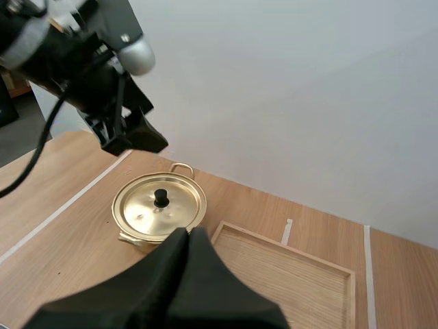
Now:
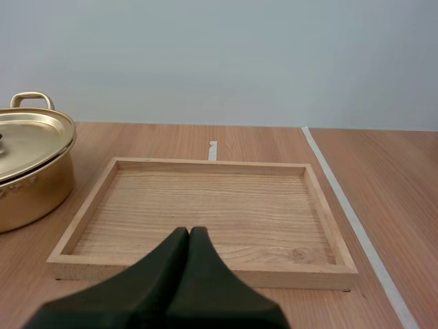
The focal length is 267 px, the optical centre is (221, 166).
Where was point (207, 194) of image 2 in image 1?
[276, 270]
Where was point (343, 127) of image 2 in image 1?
[402, 236]
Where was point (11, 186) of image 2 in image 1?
hidden
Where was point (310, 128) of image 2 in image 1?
[371, 228]
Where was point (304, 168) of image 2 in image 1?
[349, 274]
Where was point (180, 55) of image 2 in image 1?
[283, 154]
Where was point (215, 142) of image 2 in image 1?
[291, 221]
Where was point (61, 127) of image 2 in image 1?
[198, 199]
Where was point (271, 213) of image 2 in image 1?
[314, 301]
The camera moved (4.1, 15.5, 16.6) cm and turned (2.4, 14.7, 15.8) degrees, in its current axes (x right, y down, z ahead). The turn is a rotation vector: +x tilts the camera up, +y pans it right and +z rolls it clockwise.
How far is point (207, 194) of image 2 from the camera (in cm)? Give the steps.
In image 1: (276, 270)
Lens distortion: small
With the camera's turn undone = (276, 270) rotated by (-2.4, -14.7, -15.8) degrees = (235, 270)
Parallax in y = 270 - 194 = 76 px
Pixels from centre = 270 - 166 = 104 px
Depth = (focal length * move down - pixels from centre * move ahead) / parallax = (267 * 15.5 - 104 * 16.6) / 76 = (4138.5 - 1726.4) / 76 = 2412.1 / 76 = 31.7 cm
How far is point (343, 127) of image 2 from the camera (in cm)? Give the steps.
In image 1: (402, 236)
Lens distortion: small
With the camera's turn undone = (402, 236) rotated by (-2.4, -14.7, -15.8) degrees = (328, 201)
Parallax in y = 201 - 127 = 74 px
Pixels from centre = 201 - 166 = 35 px
Depth = (focal length * move down - pixels from centre * move ahead) / parallax = (267 * 15.5 - 35 * 16.6) / 74 = (4138.5 - 581) / 74 = 3557.5 / 74 = 48.1 cm
